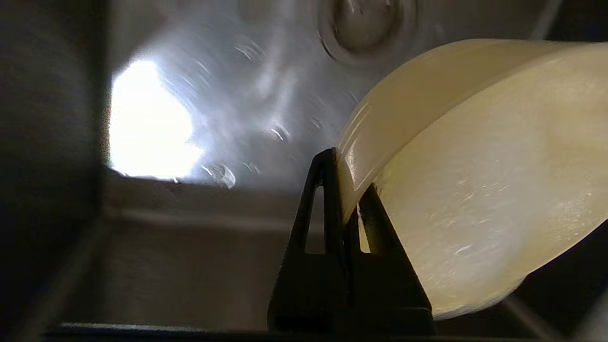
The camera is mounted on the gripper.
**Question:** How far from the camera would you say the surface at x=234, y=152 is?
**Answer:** 36.8 centimeters.

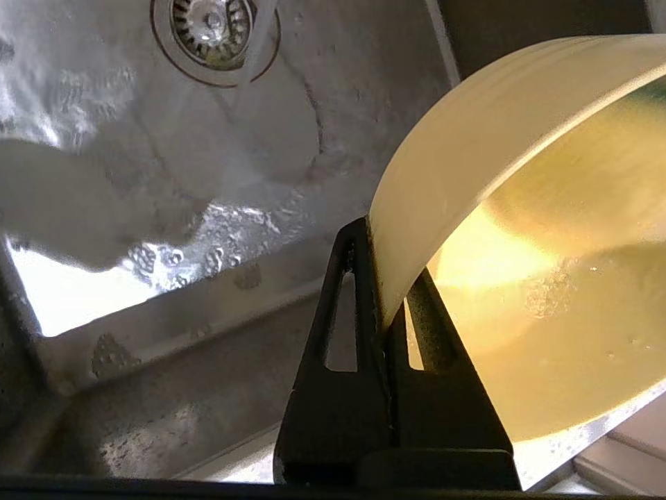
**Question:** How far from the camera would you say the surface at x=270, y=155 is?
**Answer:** 45.9 centimeters.

